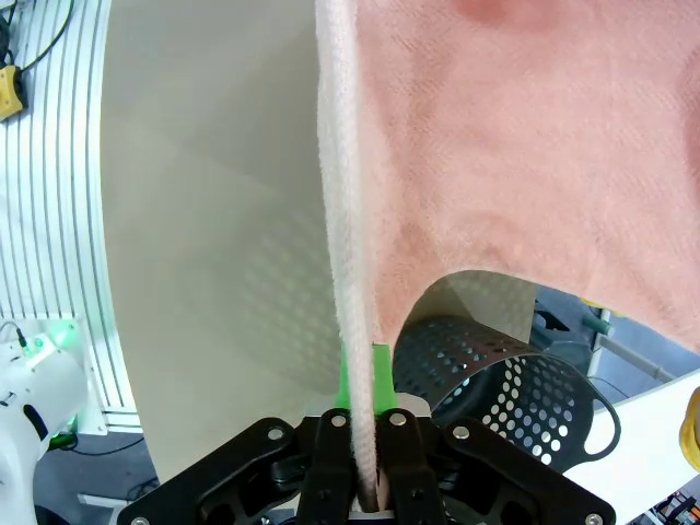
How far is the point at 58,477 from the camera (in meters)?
1.442

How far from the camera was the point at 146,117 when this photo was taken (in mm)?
403

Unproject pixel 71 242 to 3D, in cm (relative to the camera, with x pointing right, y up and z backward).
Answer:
(-46.3, 4.5, -54.1)

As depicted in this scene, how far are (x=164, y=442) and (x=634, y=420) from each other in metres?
0.985

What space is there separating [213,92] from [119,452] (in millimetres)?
1746

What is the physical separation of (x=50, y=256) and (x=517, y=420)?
78.4 centimetres

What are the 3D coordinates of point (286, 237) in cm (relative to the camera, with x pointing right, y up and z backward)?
(-7.8, 3.8, -47.1)

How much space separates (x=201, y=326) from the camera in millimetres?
476

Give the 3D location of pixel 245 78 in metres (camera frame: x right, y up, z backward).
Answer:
(-0.124, 0.223, -0.416)

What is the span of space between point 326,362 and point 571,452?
342mm

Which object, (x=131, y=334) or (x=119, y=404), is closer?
(x=131, y=334)

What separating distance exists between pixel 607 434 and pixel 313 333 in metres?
0.723

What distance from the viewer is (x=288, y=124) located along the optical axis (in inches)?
17.29

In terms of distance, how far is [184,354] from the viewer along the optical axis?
480 millimetres

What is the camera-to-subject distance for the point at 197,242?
451mm

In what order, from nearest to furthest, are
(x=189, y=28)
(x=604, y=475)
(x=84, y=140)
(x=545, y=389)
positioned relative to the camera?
(x=189, y=28) < (x=545, y=389) < (x=84, y=140) < (x=604, y=475)

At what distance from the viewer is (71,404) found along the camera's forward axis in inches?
21.20

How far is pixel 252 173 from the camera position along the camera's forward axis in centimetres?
44.5

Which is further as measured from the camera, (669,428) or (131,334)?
(669,428)

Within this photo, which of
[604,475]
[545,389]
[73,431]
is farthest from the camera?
[604,475]

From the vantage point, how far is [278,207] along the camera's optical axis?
0.460 metres

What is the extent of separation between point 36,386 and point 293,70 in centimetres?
59.8

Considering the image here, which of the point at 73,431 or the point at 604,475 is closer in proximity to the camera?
the point at 73,431
